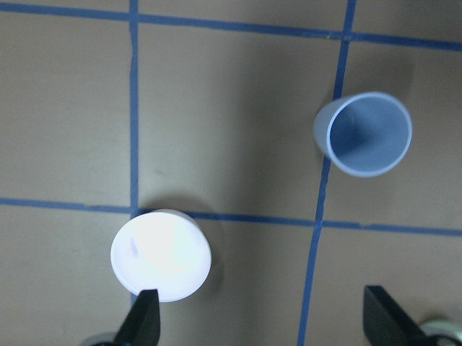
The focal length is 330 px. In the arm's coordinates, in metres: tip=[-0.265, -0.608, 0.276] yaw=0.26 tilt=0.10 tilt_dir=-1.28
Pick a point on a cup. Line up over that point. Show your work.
Cup: pixel (363, 130)
Where the gripper would land: (243, 175)
Offset right in the picture ≈ 0.138 m
Offset up in the picture ≈ 0.054 m
Picture right, in the arm's axes = (cos(yaw), sin(yaw)) = (cos(0.26), sin(0.26)) = (0.966, 0.257)
Picture up, in the arm's axes = (-sin(yaw), cos(yaw)) = (-0.257, 0.966)
Move = offset right × picture right + offset up × picture up = 0.138 × (0.966, 0.257) + 0.054 × (-0.257, 0.966) = (0.119, 0.088) m
Goal = tip + move = (-0.265, -0.608) + (0.119, 0.088) = (-0.146, -0.520) m
Length of the move = √(0.119² + 0.088²) = 0.148 m
Lined up to begin with (within 0.02 m)? 0.148 ≥ 0.02, so no
